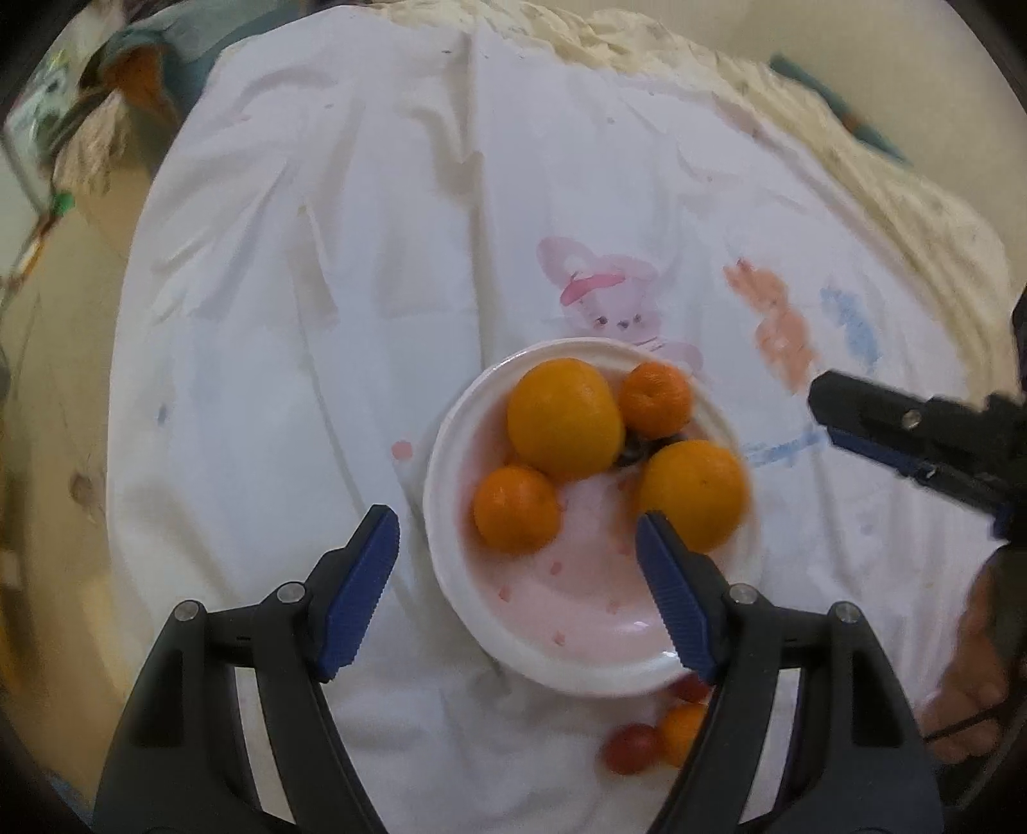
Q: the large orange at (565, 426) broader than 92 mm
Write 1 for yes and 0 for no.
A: 0
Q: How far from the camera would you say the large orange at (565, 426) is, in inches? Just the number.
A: 6.9
